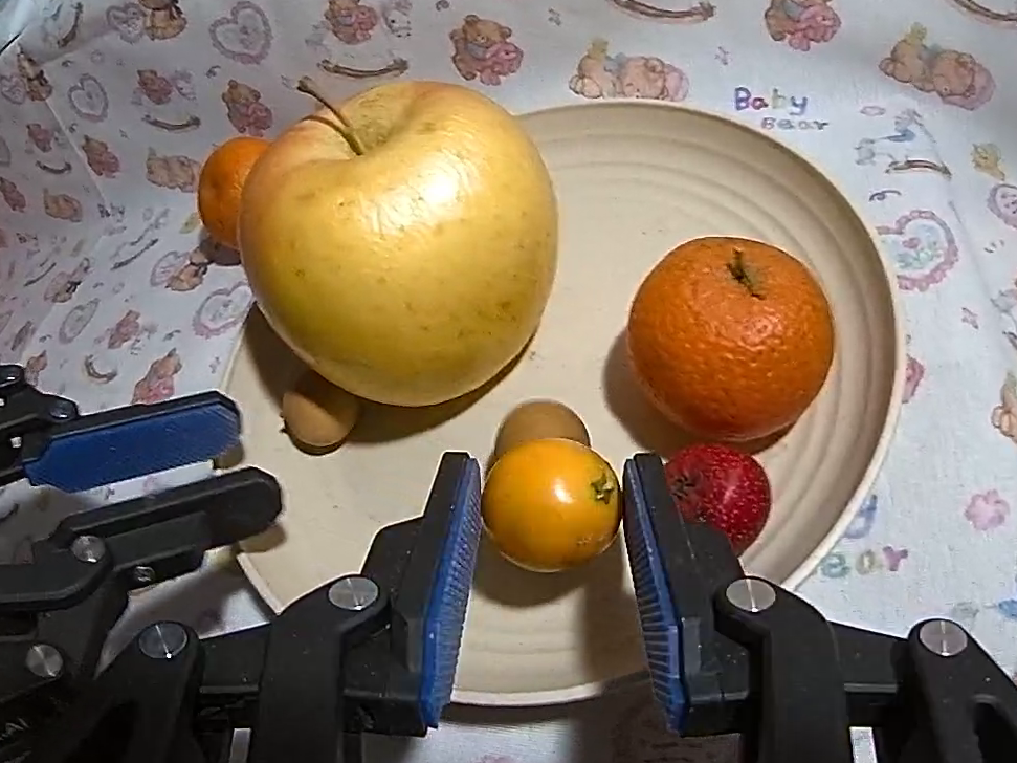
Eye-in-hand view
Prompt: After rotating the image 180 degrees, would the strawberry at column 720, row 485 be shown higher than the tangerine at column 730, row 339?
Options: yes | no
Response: yes

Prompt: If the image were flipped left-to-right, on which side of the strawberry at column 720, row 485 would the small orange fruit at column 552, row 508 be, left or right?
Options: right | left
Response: right

